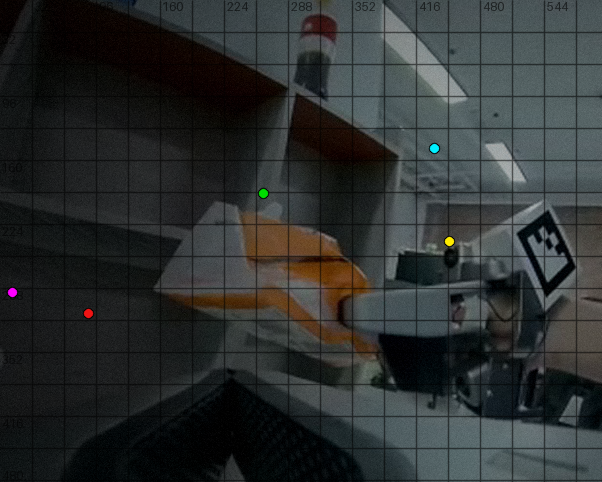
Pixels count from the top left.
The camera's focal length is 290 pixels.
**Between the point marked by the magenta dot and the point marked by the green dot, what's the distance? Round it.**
About 35 centimeters.

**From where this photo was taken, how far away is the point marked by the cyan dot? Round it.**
About 396 centimeters.

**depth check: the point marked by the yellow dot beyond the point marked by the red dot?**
Yes.

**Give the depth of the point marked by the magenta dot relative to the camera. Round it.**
About 25 centimeters.

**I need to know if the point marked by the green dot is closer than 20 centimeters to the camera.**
No.

